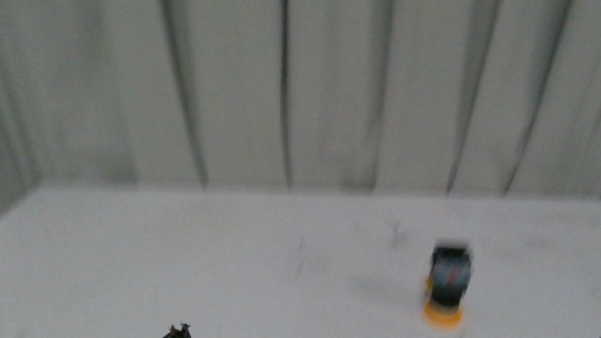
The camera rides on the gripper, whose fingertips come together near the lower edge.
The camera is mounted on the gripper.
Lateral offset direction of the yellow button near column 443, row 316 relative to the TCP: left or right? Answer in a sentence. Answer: With respect to the fingers, the yellow button near column 443, row 316 is located on the right.
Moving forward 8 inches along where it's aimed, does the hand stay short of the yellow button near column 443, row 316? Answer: yes
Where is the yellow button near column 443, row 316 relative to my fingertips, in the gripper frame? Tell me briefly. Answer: It's 3.6 inches right, 9.3 inches down and 11.3 inches forward.
